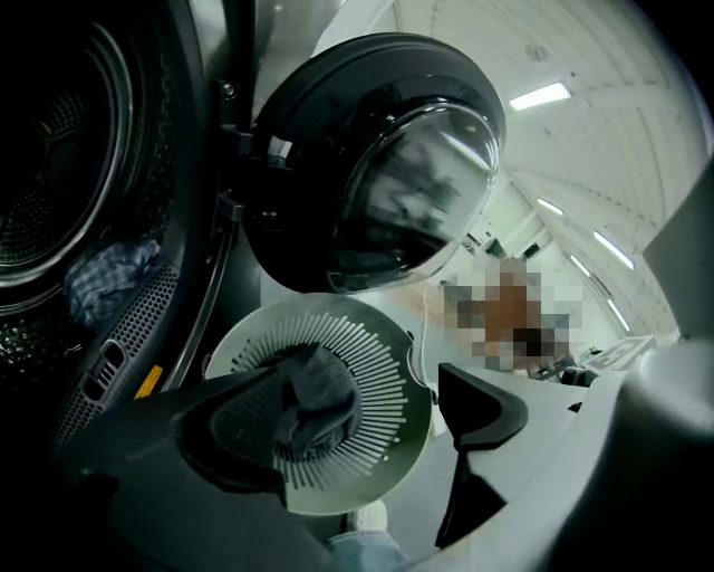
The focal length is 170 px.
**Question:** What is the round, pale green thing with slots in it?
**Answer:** A laundry basket

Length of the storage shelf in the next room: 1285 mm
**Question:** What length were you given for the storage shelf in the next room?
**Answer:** 1285 mm

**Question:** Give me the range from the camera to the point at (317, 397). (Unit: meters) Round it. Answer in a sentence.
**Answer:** The z-distance from the camera to the point at (317, 397) is 0.30m.

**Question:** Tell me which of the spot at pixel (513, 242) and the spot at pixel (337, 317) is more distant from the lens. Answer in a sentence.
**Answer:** Given the spot at pixel (513, 242) and the spot at pixel (337, 317), the farther one from the lens is the spot at pixel (513, 242).

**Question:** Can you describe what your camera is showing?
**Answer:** A front-loading laundry machine stands open with a checked cloth at its opening, next to a slotted basket with dark fabric in it, in a bright white room whose far side is partly pixelated.

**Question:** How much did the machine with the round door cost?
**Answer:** I can't tell its price from the picture.

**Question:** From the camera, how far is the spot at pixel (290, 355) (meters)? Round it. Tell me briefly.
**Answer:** The scene depth at the spot at pixel (290, 355) is 0.41m.

